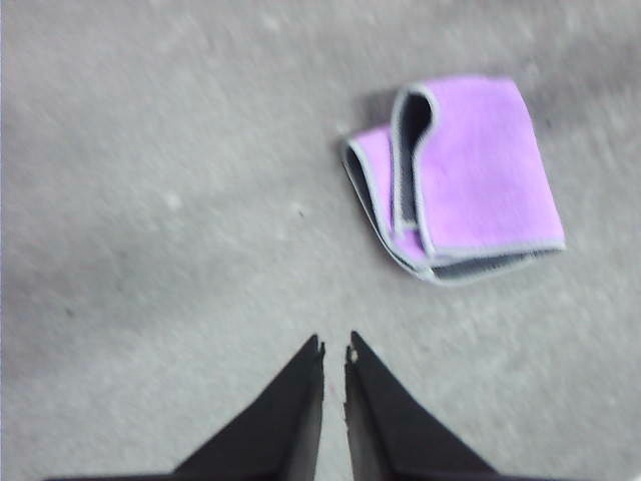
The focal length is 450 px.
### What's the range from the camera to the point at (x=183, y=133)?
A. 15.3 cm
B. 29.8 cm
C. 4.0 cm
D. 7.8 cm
B

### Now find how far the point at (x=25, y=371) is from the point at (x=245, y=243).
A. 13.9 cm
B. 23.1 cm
A

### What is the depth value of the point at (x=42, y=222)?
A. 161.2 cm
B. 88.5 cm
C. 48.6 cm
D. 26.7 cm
D

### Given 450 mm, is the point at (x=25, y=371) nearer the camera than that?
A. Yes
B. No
A

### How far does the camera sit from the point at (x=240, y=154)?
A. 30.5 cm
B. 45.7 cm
A

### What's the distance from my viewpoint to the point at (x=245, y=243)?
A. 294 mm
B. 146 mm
A

